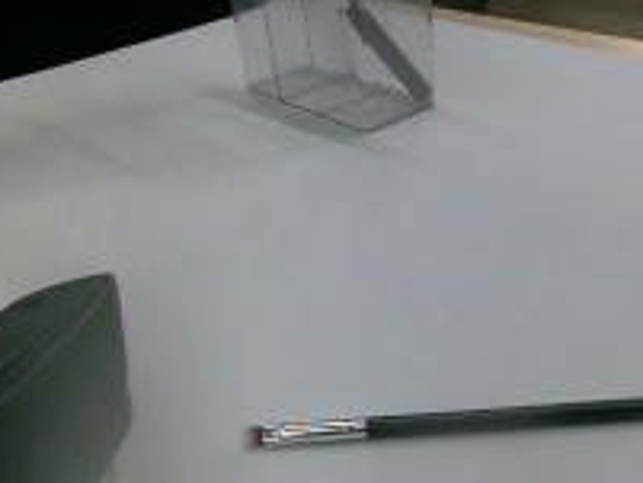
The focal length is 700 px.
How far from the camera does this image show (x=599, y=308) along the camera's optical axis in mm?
234

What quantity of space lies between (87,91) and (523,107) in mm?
309

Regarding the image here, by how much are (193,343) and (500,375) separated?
4.28 inches

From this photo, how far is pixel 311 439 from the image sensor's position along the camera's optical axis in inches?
8.05

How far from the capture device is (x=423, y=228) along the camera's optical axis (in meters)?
0.297

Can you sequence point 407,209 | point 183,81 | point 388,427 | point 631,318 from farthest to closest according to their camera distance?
1. point 183,81
2. point 407,209
3. point 631,318
4. point 388,427

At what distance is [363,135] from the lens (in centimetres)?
38.8

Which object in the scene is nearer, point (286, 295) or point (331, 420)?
point (331, 420)

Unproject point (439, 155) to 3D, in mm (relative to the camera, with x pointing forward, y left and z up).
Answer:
(355, -62, 45)

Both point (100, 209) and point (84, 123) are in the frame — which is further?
point (84, 123)

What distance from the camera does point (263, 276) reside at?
283 mm

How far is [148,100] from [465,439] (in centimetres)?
36.1

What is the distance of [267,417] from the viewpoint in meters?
0.216

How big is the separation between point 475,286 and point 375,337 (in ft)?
0.147

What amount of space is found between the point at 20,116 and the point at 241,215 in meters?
0.236

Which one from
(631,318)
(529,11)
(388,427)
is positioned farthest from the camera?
(529,11)

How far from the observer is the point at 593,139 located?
1.142 feet

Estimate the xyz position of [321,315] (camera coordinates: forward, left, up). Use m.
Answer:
(0.255, -0.001, -0.027)

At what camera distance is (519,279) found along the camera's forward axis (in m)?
0.256

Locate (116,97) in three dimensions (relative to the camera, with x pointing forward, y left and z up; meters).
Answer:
(0.496, 0.138, 0.099)

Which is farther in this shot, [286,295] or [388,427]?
[286,295]

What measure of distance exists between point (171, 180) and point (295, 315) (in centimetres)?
14.5

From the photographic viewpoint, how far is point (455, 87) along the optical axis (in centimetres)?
43.3
